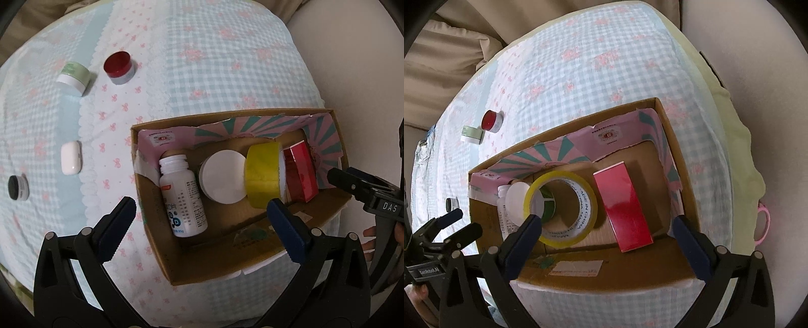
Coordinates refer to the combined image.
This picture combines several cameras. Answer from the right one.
camera range to the yellow tape roll at (561, 211) ... 23.6 cm.
camera range to pixel (622, 151) ... 21.7 cm.
camera range to pixel (698, 258) ... 6.6 cm.
camera range to pixel (555, 91) ... 27.1 cm.
camera range to pixel (624, 136) ... 18.3 cm.
camera range to pixel (489, 96) ... 35.4 cm.
